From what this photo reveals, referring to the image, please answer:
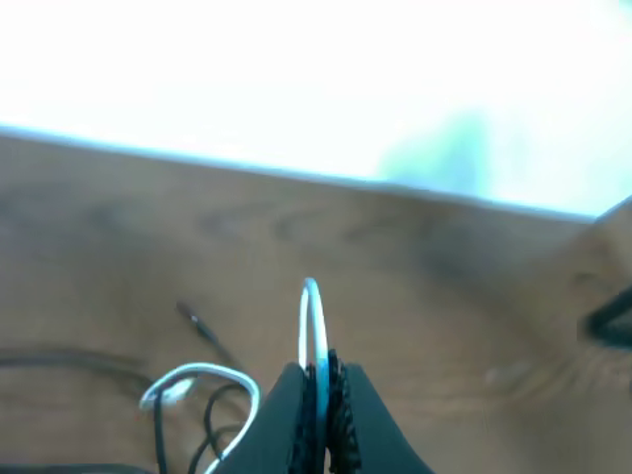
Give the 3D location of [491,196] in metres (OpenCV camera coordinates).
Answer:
(0.323, -0.074, 0.777)

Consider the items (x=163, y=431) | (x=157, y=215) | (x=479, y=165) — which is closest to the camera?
(x=163, y=431)

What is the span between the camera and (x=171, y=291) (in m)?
0.44

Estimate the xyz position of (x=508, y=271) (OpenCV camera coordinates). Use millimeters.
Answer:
(326, 59, 712)

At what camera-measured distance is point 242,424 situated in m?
0.39

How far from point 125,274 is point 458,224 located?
1.750 ft

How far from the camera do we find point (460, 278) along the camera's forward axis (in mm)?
646

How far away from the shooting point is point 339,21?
42.9cm

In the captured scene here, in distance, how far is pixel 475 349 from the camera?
572mm

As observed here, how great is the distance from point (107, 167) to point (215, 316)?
0.21 m

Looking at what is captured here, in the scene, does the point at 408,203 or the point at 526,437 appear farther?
the point at 408,203

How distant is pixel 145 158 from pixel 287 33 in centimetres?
23.0

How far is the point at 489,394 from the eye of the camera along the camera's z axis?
1.762ft

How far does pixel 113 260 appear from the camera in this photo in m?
0.43

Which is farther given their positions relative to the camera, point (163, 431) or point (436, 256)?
point (436, 256)

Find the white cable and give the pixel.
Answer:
(308, 310)

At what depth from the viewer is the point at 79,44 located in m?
0.39

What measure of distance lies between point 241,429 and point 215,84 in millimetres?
346
